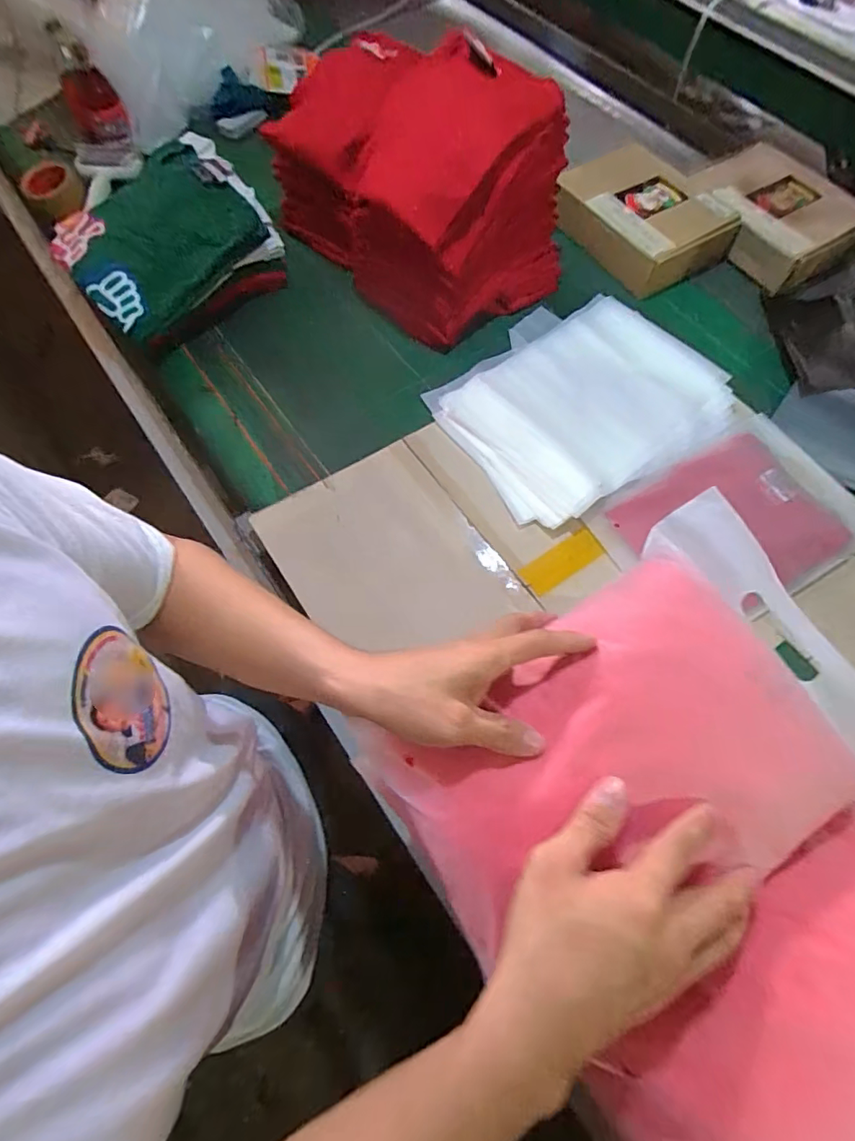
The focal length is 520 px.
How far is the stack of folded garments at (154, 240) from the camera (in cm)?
84.4
